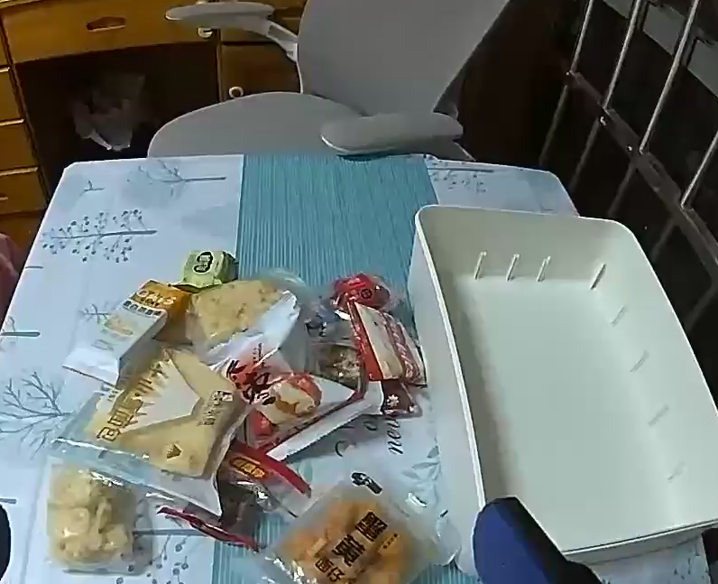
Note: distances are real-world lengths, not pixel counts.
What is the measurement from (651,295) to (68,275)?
1.948 feet

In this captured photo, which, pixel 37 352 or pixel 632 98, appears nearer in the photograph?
pixel 37 352

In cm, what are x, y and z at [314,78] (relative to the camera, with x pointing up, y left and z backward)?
(45.9, 8.0, -114.1)

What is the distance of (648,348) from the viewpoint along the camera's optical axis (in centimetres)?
50.6

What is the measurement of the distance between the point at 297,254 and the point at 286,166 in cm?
15.9

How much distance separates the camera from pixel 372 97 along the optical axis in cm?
98.7

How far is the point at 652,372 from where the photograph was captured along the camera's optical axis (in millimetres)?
497

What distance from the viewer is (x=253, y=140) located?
3.411ft

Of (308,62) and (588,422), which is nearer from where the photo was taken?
(588,422)

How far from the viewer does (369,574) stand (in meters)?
0.331

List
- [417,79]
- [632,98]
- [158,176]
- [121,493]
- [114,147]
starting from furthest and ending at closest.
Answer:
[114,147]
[417,79]
[632,98]
[158,176]
[121,493]

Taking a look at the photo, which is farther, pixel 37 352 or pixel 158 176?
pixel 158 176

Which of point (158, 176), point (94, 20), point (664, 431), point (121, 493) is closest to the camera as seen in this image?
point (121, 493)

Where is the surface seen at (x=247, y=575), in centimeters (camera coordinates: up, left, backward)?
(-20.1, 7.3, -35.4)

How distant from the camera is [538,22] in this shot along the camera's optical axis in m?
0.927

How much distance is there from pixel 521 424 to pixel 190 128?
0.871 metres

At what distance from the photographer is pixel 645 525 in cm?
42.0

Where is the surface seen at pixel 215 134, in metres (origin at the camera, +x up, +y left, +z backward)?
(0.313, 0.272, -1.042)

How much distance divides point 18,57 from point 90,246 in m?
0.875

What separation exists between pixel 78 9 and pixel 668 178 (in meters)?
1.185

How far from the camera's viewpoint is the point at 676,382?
45.7 cm

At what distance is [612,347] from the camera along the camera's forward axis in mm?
550

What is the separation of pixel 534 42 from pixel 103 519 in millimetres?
1034
